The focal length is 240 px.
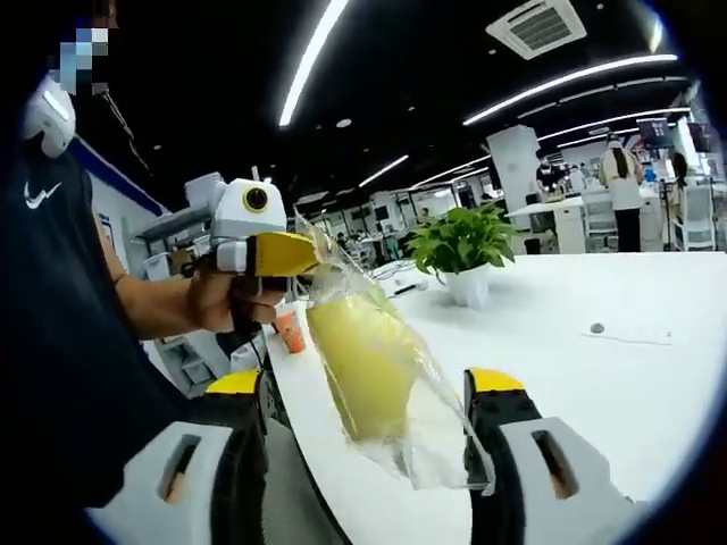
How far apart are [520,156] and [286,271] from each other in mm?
5865

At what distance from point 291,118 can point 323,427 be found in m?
2.76

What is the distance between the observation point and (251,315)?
0.730 ft

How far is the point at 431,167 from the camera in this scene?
538.1 centimetres

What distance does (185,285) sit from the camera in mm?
213

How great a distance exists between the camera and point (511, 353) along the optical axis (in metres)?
0.43

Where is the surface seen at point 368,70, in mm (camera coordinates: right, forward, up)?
(33, 2012, 2225)

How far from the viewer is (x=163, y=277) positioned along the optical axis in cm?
160.6

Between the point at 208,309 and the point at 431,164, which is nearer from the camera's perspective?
the point at 208,309

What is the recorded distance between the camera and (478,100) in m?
2.97

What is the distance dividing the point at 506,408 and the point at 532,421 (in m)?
0.01

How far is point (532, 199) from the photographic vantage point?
388.6 centimetres

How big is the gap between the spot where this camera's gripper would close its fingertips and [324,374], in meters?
0.56

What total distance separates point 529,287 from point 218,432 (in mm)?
875

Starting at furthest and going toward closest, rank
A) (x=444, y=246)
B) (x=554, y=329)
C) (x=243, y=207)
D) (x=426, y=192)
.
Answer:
(x=426, y=192), (x=444, y=246), (x=554, y=329), (x=243, y=207)

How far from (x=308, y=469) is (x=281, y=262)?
38.6 cm

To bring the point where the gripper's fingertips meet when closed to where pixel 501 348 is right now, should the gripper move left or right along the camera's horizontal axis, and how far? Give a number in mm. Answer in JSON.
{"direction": "right", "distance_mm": 300}

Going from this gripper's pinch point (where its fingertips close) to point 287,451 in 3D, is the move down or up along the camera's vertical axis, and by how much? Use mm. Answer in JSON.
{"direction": "down", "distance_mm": 295}

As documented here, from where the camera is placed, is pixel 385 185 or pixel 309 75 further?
pixel 385 185

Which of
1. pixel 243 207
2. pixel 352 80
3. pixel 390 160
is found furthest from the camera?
pixel 390 160

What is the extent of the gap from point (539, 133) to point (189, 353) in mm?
7709

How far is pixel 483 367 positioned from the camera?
43.1 centimetres

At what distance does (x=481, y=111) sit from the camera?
316.4 centimetres

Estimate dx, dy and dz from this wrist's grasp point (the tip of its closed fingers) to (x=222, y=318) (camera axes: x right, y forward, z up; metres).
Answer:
(-0.168, 0.096, 0.001)

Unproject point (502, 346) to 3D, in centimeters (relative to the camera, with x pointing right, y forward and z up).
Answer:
(31.5, 46.5, -18.0)

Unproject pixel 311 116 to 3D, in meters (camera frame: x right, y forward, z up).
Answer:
(-0.725, 2.698, 2.054)

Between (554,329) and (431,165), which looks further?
(431,165)
